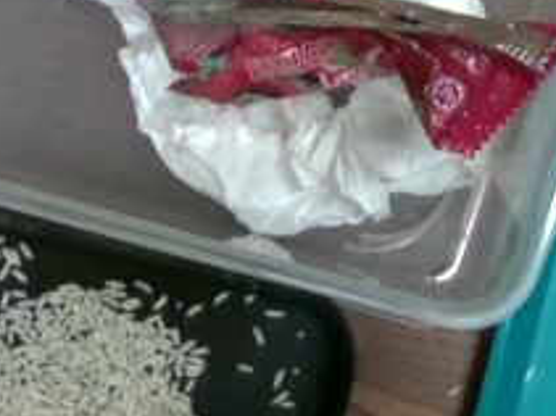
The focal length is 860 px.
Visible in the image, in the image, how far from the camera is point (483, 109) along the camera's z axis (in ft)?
0.692

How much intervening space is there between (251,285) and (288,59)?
8.7cm

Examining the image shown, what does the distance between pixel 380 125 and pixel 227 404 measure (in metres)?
0.115

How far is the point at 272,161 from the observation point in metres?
0.300

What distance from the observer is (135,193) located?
32.7 centimetres

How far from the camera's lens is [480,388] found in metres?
0.300

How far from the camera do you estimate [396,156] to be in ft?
0.924

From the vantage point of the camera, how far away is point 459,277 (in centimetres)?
30.7

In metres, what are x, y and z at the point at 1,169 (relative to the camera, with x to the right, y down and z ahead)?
(-0.095, -0.012, 0.333)

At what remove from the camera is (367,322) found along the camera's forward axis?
315mm

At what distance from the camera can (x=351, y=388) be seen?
0.313 meters

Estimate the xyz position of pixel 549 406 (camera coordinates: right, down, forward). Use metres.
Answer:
(0.100, 0.074, 0.302)

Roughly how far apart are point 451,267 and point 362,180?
0.053m

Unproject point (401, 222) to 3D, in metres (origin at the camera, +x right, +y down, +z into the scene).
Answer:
(0.045, 0.005, 0.308)

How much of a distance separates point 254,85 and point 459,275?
9.8cm

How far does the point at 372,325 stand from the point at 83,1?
0.156 metres

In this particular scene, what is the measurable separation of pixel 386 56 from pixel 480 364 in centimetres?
12.9

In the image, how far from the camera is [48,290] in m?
0.324
